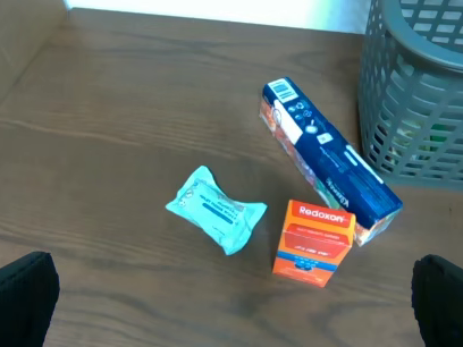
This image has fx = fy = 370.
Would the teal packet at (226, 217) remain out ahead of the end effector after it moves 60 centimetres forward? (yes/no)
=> No.
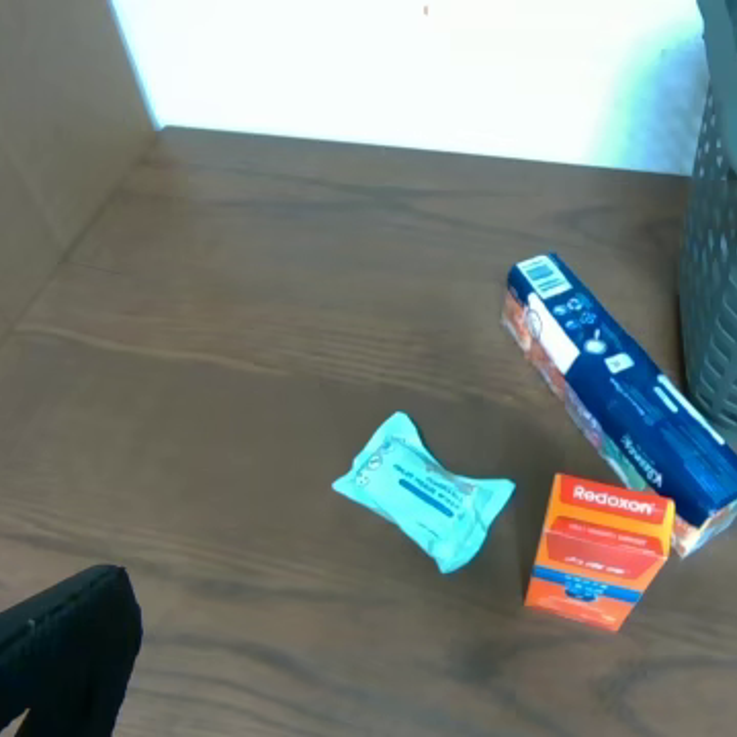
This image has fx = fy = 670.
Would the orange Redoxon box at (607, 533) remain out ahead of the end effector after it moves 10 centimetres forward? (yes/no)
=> Yes.
